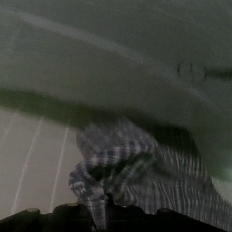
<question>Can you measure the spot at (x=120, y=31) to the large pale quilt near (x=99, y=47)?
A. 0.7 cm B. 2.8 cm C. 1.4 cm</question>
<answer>B.</answer>
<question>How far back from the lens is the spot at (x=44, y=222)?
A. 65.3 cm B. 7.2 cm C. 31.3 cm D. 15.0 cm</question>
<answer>B.</answer>
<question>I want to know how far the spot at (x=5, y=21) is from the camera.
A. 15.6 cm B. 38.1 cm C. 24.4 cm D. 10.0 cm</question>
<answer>A.</answer>
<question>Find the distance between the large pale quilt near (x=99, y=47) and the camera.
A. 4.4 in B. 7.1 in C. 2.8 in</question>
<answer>B.</answer>
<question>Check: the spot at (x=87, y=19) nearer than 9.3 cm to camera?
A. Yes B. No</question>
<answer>B.</answer>
